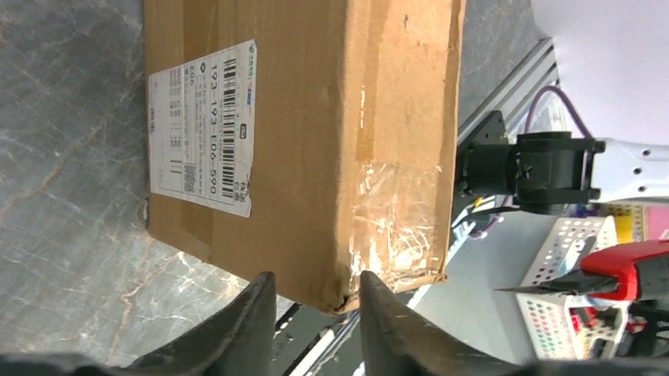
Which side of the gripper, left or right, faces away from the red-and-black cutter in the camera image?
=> left
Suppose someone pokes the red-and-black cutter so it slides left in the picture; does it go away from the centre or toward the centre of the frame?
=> toward the centre
